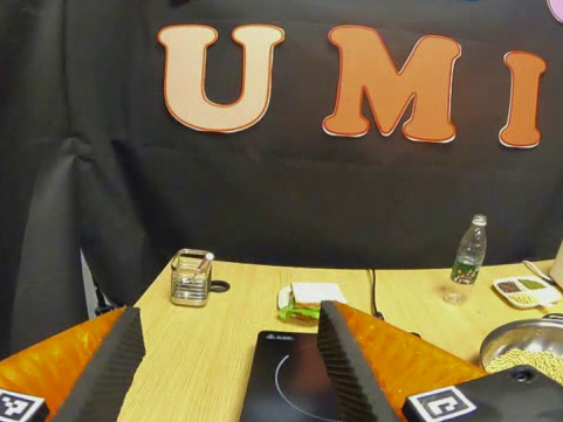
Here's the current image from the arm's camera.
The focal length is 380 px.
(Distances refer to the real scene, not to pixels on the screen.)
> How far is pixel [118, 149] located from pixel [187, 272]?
~49.6 cm
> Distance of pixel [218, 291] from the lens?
~80.4 cm
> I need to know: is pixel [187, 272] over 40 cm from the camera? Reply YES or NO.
YES
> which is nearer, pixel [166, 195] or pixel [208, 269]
pixel [208, 269]
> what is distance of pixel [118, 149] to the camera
~96.3 cm
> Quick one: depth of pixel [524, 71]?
~85.7 cm
